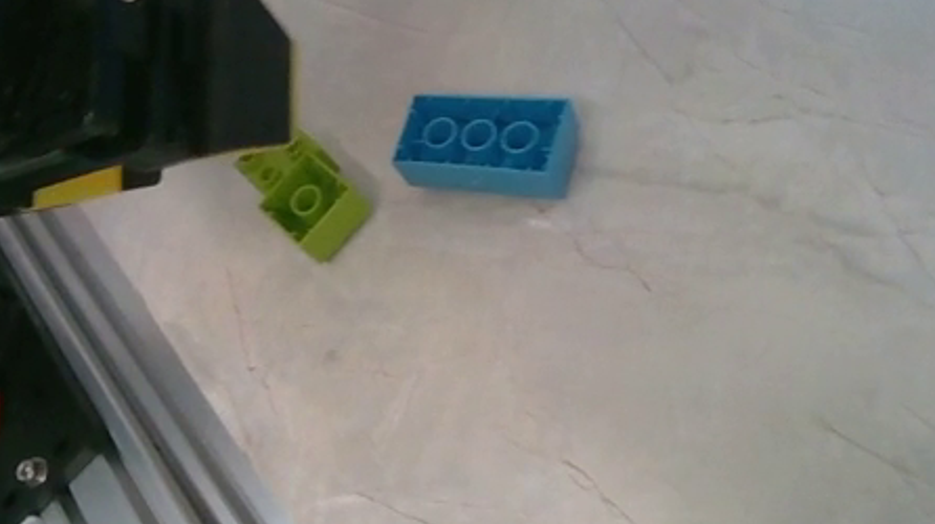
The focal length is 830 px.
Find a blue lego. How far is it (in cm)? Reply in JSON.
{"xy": [466, 141], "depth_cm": 30.9}
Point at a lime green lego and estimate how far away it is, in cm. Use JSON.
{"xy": [311, 202], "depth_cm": 34.1}
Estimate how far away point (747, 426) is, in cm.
25.4
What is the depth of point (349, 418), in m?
0.316
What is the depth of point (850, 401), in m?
0.244
